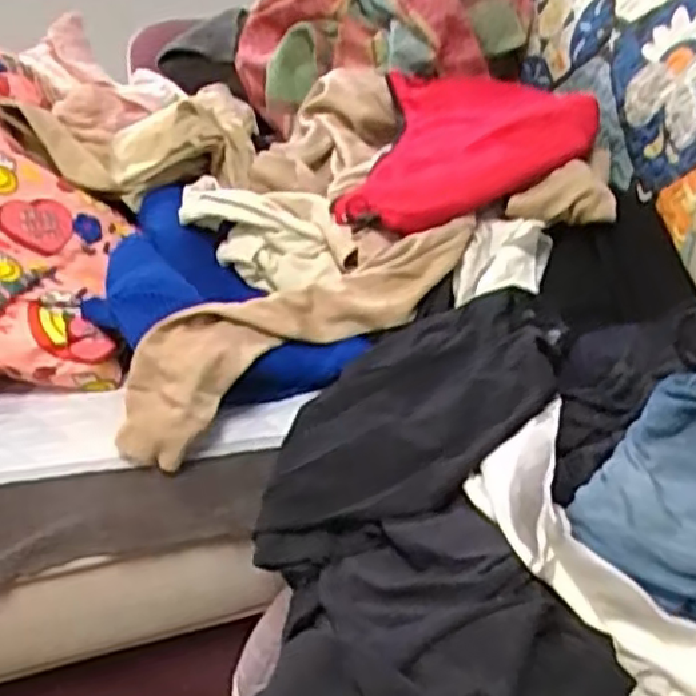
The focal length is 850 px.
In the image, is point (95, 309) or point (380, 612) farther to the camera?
point (95, 309)

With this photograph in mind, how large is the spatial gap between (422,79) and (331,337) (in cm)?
47.6

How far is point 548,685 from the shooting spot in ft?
1.745

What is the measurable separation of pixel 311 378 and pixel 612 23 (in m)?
0.569

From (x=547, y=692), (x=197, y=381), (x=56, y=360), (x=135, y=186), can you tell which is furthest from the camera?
(x=135, y=186)

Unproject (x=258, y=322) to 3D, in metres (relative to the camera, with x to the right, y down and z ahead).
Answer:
(-0.087, -0.025, 0.833)

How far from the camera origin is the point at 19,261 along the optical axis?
902 mm

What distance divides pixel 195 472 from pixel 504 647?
34.1 cm

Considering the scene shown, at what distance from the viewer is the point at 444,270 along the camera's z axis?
0.881m

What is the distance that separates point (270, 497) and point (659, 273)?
0.469 m

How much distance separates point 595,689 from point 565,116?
0.627 m

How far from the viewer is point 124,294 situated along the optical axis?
0.834 m

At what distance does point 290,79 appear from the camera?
133.2 cm

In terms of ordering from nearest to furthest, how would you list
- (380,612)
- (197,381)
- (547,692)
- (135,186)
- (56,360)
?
(547,692) < (380,612) < (197,381) < (56,360) < (135,186)

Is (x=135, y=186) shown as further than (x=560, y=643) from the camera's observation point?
Yes

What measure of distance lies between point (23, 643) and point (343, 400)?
0.352 metres

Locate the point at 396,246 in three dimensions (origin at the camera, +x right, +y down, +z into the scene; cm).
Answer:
(5.0, -10.6, 88.8)

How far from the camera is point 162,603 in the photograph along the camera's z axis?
79.0 cm

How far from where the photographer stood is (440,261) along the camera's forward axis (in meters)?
0.883

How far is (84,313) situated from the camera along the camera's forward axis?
2.859 ft

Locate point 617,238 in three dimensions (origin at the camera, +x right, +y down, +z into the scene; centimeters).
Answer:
(29.8, -12.1, 93.0)

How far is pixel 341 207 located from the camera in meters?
0.919
